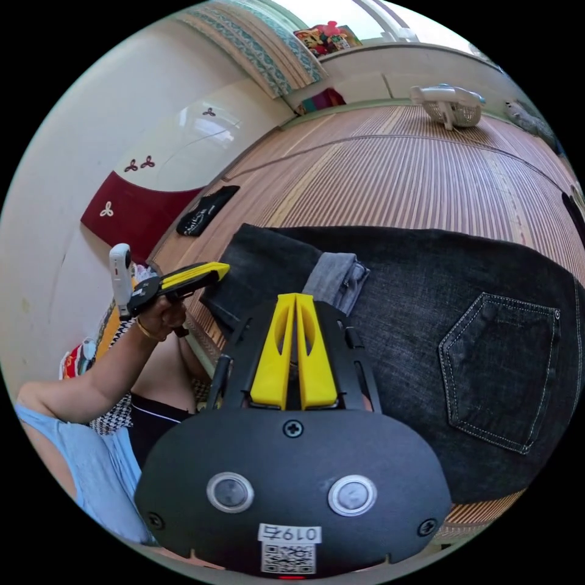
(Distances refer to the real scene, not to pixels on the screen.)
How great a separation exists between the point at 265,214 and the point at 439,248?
518mm

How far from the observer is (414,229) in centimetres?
24.4

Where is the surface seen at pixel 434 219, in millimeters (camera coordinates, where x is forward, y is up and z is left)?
(248, 154, -271)

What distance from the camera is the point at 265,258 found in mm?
390

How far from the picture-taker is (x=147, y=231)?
1.047 metres

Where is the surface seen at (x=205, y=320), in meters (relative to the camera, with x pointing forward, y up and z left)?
(0.509, -0.070, 0.292)

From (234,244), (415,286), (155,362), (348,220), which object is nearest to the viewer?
(415,286)

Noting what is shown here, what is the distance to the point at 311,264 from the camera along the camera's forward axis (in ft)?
1.044

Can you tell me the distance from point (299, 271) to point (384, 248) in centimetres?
16.4

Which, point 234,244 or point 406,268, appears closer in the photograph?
point 406,268

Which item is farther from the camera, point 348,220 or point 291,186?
point 291,186

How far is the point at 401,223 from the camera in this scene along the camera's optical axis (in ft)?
0.924

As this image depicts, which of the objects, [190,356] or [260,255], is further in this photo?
[190,356]

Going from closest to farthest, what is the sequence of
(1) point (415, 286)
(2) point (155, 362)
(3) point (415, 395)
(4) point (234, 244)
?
(3) point (415, 395), (1) point (415, 286), (4) point (234, 244), (2) point (155, 362)

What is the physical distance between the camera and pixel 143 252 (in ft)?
3.555

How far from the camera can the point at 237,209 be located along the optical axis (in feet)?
2.359

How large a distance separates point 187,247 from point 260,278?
0.818 m

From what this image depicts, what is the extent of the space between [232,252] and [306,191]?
0.997 feet

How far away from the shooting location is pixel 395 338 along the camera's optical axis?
0.215 m

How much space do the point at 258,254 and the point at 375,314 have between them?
29.9 cm

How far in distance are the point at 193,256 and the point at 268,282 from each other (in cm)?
64.1

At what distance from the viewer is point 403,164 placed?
1.121 feet

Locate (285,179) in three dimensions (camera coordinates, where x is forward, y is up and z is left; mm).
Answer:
(615, 495, 41)
